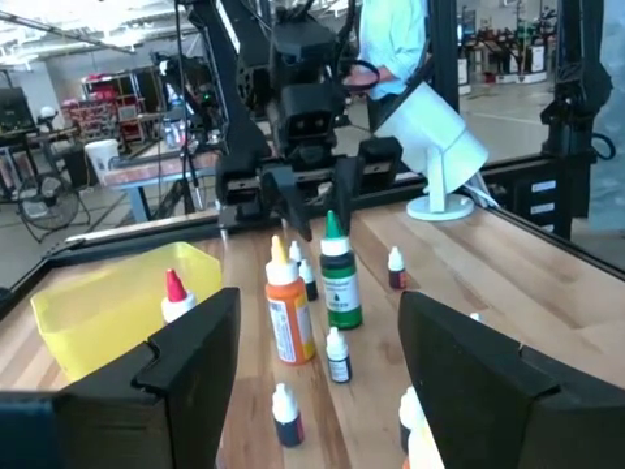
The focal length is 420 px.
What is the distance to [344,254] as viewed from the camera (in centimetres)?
40.0

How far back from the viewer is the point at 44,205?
4034 millimetres

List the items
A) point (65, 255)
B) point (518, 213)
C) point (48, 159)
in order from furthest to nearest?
point (48, 159) → point (518, 213) → point (65, 255)

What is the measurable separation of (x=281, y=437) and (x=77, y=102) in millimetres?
4648

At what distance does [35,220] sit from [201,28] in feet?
13.341

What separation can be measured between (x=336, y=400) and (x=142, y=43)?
4.516m

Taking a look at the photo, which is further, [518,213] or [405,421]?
[518,213]

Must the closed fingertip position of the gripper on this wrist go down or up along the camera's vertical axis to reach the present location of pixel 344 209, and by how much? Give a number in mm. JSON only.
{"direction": "up", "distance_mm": 44}

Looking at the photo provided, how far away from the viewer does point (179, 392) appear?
0.193 feet

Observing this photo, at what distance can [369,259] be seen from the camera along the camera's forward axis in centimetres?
57.7

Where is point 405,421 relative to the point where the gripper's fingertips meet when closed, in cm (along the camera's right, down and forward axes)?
(5.6, 10.2, 16.6)

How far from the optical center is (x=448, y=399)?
8.3 centimetres

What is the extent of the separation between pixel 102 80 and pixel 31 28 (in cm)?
70.5

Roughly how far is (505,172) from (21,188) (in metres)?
4.542

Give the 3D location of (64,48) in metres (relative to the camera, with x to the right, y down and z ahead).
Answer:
(-2.380, -1.780, 3.899)

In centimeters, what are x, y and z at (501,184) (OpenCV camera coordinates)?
(35.7, -9.5, 81.7)

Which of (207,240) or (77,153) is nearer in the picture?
(207,240)

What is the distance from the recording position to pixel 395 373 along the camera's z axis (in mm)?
363

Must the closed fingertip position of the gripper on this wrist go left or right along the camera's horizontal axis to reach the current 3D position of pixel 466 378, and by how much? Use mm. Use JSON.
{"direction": "right", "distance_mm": 24}

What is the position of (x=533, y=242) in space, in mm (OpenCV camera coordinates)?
(282, 11, 553)

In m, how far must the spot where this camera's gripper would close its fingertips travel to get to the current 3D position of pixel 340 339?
0.251

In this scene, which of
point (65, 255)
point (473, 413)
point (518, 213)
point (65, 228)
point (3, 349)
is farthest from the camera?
point (65, 228)

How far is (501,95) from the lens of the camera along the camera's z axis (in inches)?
162.04

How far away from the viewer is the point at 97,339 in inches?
16.00

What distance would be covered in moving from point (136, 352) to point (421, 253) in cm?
53.3

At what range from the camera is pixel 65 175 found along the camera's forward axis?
4172 millimetres
